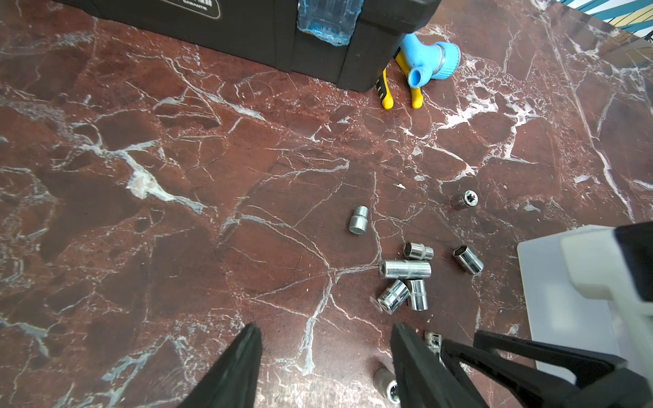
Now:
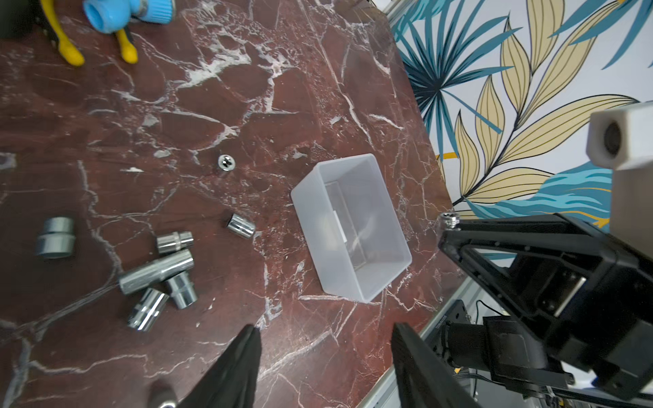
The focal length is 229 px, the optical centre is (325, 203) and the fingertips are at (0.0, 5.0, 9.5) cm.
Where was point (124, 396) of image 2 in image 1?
[363, 353]
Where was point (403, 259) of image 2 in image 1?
out of view
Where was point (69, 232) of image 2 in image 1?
[367, 218]
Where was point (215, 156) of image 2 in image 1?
[455, 189]
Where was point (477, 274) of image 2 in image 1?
out of view
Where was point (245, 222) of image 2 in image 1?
[475, 258]
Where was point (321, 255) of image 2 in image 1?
[543, 329]
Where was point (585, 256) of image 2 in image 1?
out of view
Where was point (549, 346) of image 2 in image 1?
out of view
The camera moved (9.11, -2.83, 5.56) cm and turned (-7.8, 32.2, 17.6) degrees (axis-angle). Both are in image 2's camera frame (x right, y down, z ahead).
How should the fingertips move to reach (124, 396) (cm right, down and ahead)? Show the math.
In image 1: (363, 353)
Lens distortion: small
Without the rotation = (363, 353) rotated by (7.8, -32.2, -17.6) degrees = (272, 316)
Shift in x = 272 − 124 = 148 px
Pixels from centre = 272 − 325 = -53 px
Depth = (focal length × move right − pixels from centre × move ahead) / shift = (229 × 9.11 − (-53) × 5.56) / 148 = (2086.19 − (-294.68)) / 148 = 2380.87 / 148 = 16.1 cm
Right of the camera ≈ -14.2 cm
Down from the camera ≈ 12.8 cm
Offset = (right, down, depth) − fingertips = (-14.2, 12.8, 16.1) − (0.0, 5.0, 9.5) = (-14.2, 7.8, 6.6) cm
Would the fingertips close on that exact spot? no
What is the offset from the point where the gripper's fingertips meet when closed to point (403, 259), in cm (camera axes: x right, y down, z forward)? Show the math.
In image 1: out of view, so can't triangulate
Estimated depth ≈ 30.4 cm
Right of the camera ≈ 10.4 cm
Down from the camera ≈ 7.0 cm
Offset = (right, down, depth) − fingertips = (10.4, 7.0, 30.4) − (0.0, 5.0, 9.5) = (10.4, 2.0, 20.9) cm
Would the fingertips close on that exact spot? no
